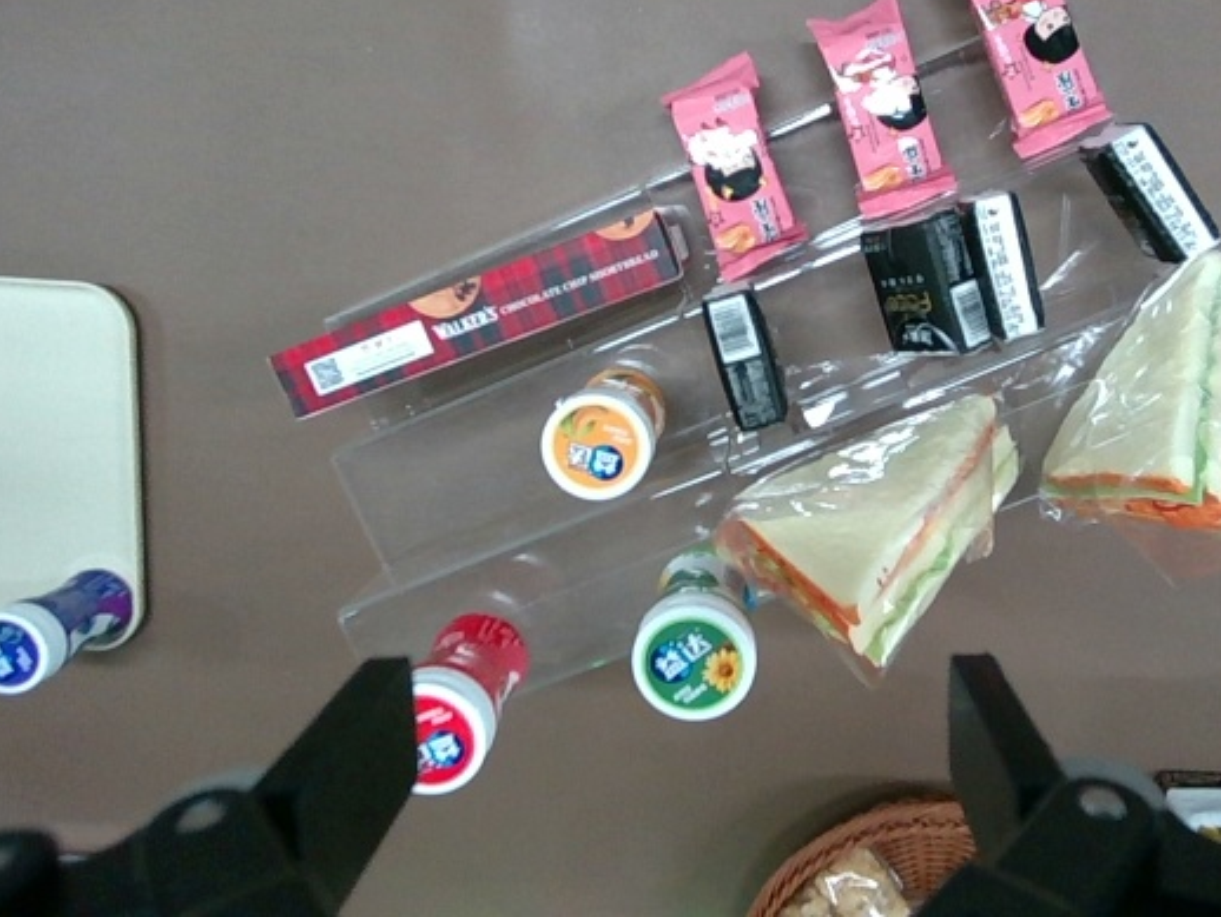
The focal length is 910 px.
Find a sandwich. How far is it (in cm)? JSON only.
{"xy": [856, 533], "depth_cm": 38.9}
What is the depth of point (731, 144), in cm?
52.9
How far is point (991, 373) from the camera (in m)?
0.461
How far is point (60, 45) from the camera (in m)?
0.601
